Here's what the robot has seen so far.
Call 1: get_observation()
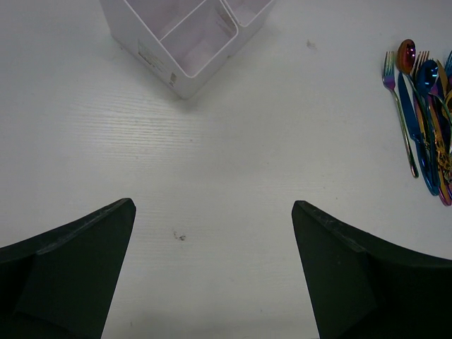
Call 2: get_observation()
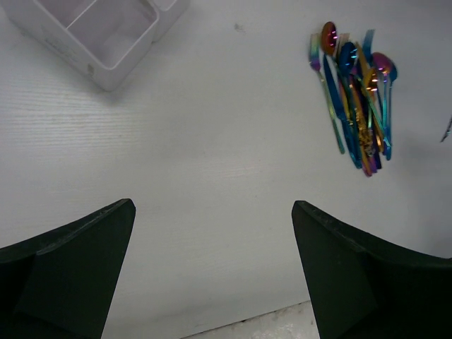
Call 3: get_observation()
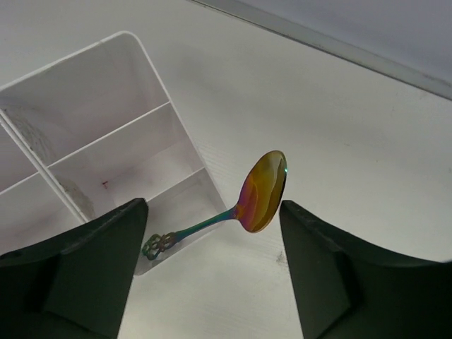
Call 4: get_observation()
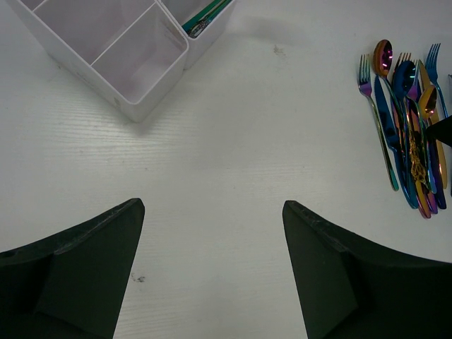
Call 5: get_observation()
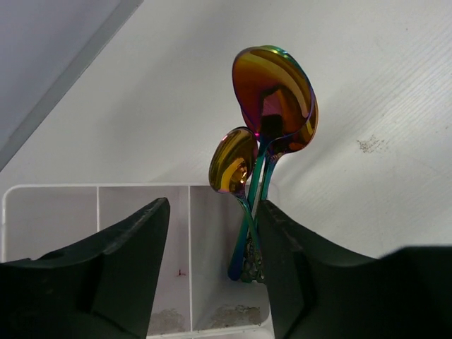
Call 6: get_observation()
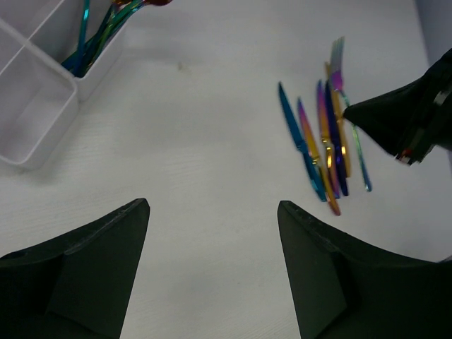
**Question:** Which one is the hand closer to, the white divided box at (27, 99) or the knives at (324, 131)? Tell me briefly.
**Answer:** closer: the white divided box

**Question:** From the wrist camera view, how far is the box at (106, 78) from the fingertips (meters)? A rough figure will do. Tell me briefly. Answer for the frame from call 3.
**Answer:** About 0.13 meters from the box at (106, 78).

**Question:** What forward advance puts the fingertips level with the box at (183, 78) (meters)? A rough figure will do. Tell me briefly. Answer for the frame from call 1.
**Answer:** About 0.20 meters.

